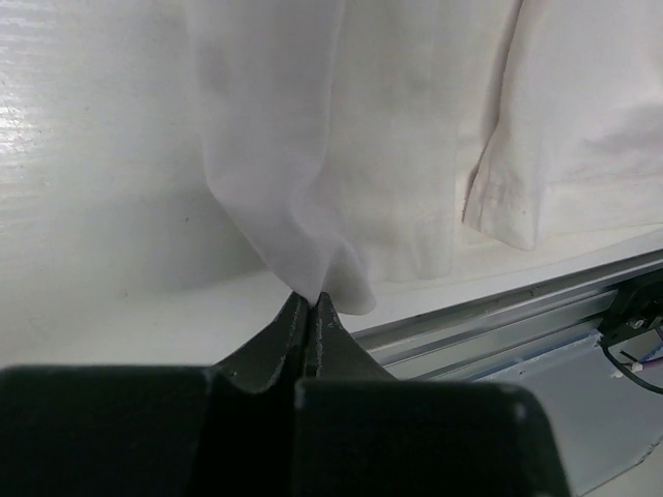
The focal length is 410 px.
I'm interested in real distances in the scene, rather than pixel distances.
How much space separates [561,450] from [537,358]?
275 mm

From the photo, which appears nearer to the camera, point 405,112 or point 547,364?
point 405,112

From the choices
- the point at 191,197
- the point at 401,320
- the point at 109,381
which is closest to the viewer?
the point at 109,381

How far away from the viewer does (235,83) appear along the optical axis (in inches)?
5.08

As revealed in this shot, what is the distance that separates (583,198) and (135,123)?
224mm

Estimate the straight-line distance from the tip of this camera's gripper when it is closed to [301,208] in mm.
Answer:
35

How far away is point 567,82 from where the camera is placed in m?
0.18

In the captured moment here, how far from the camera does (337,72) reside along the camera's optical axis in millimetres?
141

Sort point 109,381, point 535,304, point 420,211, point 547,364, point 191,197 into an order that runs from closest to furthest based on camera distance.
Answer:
point 109,381, point 191,197, point 420,211, point 535,304, point 547,364

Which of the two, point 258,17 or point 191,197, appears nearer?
point 258,17

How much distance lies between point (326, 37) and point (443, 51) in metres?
0.05

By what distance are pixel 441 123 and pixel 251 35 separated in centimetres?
8.6

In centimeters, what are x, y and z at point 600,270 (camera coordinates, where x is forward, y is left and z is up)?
(29.5, -19.9, -1.4)

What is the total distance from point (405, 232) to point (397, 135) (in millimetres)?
50

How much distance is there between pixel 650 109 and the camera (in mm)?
208

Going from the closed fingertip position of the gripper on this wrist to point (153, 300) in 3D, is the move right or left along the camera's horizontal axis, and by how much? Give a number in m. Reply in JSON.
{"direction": "left", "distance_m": 0.064}

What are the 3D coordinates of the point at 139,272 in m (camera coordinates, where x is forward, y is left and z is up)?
(0.151, 0.071, -0.008)

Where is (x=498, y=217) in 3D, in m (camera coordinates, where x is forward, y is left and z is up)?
(0.194, -0.081, 0.016)

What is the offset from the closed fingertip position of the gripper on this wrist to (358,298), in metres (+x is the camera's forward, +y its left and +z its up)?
(0.033, -0.019, -0.004)

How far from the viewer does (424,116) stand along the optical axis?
164mm

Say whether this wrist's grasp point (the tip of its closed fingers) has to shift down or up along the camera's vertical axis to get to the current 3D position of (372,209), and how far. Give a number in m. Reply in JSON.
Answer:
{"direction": "up", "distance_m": 0.036}

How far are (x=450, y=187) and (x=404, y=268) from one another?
4.6 centimetres

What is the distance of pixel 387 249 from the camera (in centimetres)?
19.6

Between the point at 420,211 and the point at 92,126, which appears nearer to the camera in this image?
the point at 92,126

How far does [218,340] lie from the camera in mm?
184

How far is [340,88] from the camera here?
14.4cm

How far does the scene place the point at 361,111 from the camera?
15.2 centimetres
